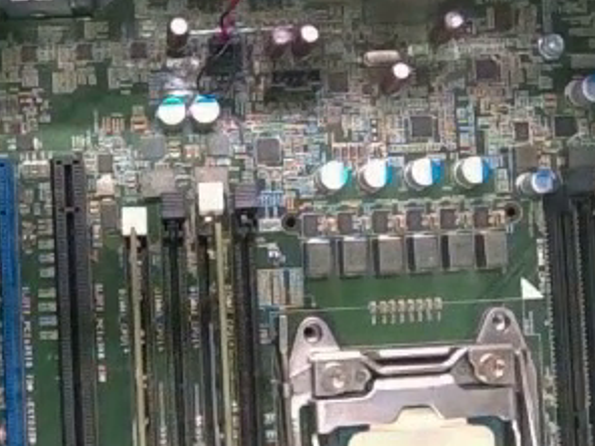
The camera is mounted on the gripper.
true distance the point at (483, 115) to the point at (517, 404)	8.6 cm
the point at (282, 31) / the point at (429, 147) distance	5.6 cm
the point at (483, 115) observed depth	24.5 cm
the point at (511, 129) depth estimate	24.6 cm
